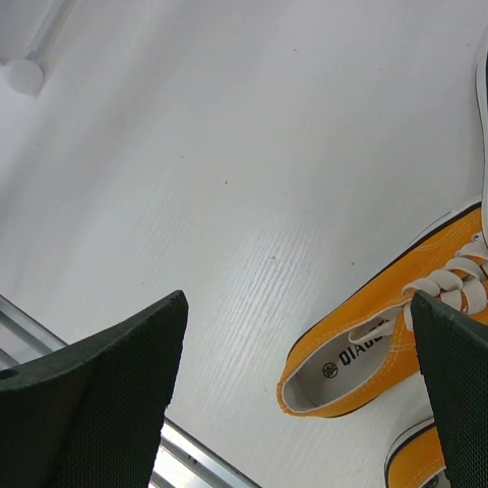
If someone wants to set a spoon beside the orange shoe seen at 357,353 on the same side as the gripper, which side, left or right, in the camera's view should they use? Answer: left
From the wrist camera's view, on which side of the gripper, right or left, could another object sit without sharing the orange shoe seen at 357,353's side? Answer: left
